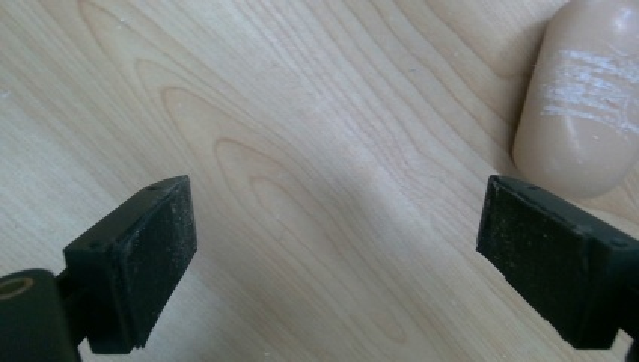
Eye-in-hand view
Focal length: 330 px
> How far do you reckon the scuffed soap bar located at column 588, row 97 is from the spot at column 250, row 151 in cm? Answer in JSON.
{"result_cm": 14.1}
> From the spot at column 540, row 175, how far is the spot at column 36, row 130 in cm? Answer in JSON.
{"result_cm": 20.9}
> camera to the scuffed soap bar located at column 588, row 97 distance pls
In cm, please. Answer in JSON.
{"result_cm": 13.2}
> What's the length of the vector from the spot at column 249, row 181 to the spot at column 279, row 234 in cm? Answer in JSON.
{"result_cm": 2.6}
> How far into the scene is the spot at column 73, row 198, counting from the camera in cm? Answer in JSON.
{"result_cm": 13.1}
